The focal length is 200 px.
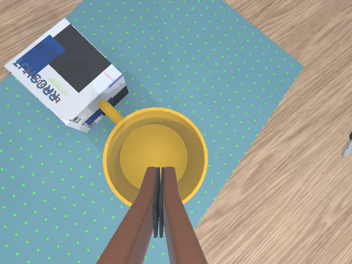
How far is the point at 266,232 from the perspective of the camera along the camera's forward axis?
27.0 cm

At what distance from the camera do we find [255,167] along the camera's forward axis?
0.913ft

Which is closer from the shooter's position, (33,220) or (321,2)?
(33,220)

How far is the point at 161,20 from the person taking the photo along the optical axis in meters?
0.281

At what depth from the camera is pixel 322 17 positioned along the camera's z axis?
32.2 centimetres

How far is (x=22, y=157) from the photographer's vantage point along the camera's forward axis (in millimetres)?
238

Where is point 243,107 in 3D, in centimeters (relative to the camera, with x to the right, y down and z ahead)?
(9.6, -3.4, 28.3)

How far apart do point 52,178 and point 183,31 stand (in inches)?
10.13

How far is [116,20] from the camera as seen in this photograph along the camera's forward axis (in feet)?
0.894

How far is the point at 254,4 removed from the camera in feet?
1.008

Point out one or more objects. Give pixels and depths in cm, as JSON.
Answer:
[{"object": "box", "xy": [68, 76], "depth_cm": 19.2}, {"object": "mug", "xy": [153, 148], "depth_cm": 25.6}, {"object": "key", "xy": [350, 143], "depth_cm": 29.9}]

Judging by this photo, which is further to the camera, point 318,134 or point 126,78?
point 318,134

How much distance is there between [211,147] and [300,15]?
0.256 meters

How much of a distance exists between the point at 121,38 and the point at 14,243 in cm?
27.8

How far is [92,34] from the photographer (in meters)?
0.266

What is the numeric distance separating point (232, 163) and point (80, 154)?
19.7 cm

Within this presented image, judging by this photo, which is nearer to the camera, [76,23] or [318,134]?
[76,23]

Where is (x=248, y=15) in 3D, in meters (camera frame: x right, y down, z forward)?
(0.109, -0.176, 0.304)
